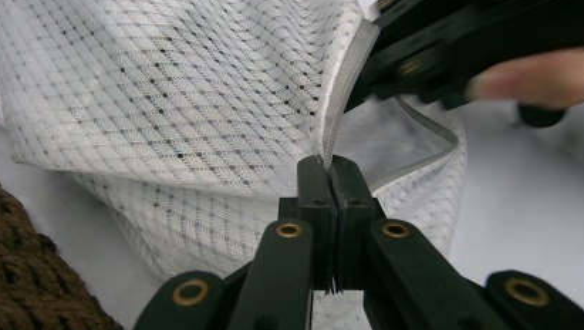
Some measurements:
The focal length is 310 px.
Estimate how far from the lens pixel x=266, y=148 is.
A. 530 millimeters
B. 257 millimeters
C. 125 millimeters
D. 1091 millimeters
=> C. 125 millimeters
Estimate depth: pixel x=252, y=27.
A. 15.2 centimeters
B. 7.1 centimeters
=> A. 15.2 centimeters
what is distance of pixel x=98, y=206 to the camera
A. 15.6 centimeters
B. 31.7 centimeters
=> A. 15.6 centimeters
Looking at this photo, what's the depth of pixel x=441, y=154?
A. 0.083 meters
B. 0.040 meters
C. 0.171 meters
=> C. 0.171 meters
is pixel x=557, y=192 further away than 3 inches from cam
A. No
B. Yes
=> B. Yes
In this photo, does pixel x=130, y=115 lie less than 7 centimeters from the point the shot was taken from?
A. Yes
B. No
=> B. No
